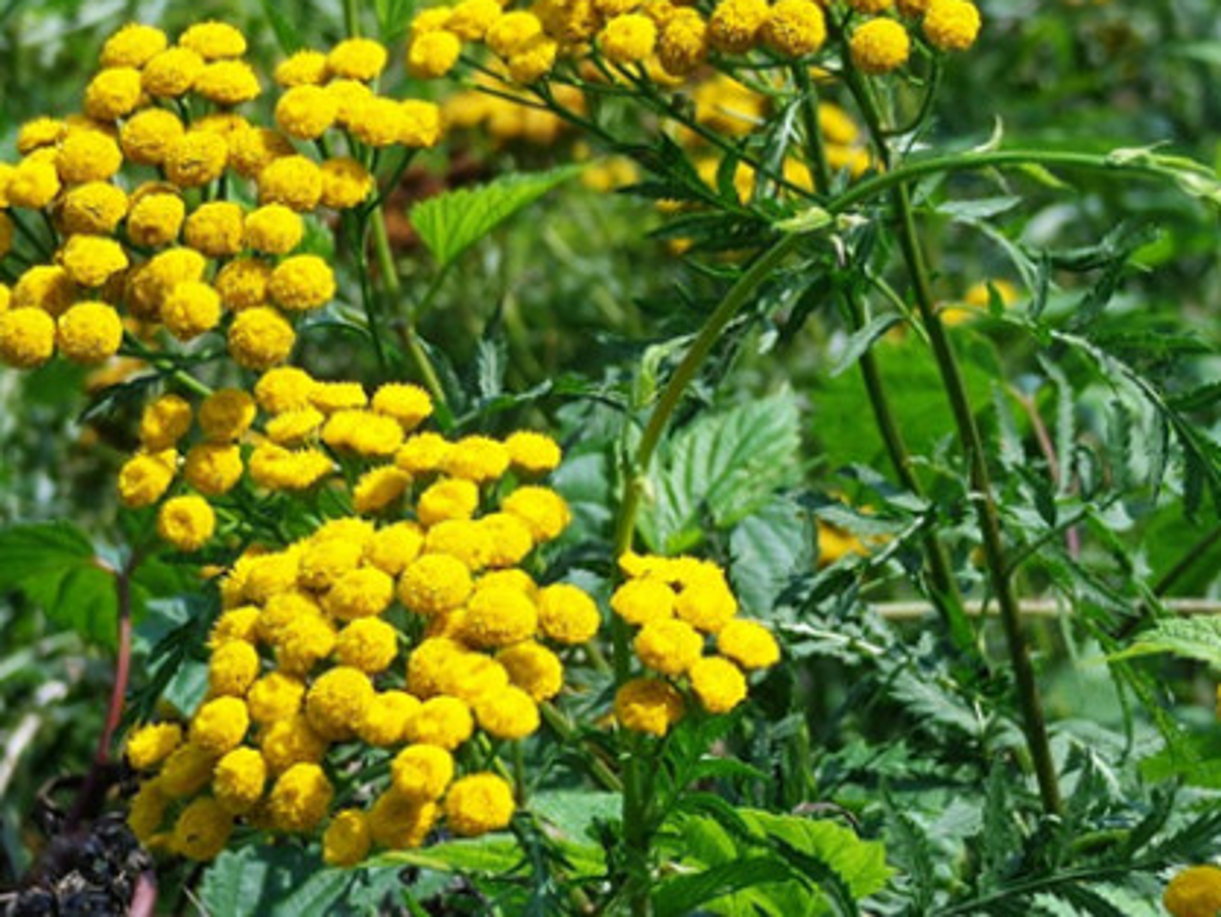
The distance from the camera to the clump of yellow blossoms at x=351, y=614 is 515 mm.
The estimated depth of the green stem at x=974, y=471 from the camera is 588 mm.
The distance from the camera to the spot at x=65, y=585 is 673 mm.
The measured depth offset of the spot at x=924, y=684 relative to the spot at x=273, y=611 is 89 mm.
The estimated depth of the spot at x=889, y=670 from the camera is 605 mm.
